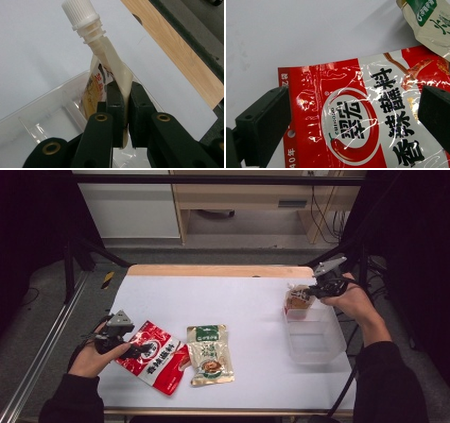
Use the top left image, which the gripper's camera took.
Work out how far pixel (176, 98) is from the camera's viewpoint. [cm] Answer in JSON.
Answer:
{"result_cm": 27.3}
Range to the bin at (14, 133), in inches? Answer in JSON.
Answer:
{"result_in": 7.5}
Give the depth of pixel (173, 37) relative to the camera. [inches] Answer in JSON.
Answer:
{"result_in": 13.7}
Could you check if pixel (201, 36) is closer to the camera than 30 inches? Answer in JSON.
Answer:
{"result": false}
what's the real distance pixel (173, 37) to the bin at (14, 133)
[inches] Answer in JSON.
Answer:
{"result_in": 13.8}
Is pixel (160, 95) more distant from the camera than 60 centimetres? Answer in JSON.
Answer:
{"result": false}
